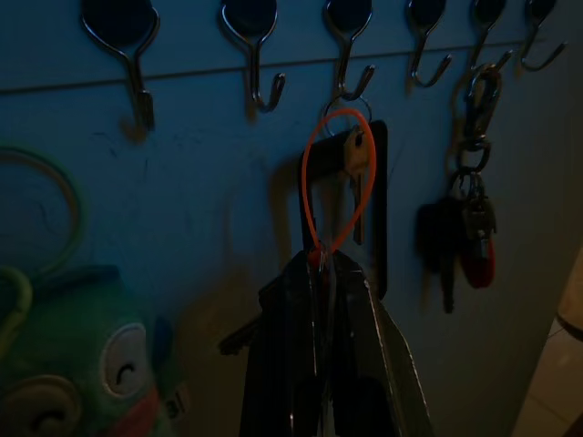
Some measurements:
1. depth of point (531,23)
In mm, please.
The camera is 197 mm from point (531,23).
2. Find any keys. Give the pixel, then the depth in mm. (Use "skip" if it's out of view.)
(358,157), 157 mm
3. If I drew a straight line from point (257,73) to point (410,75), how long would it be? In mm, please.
Somewhere around 83 mm.
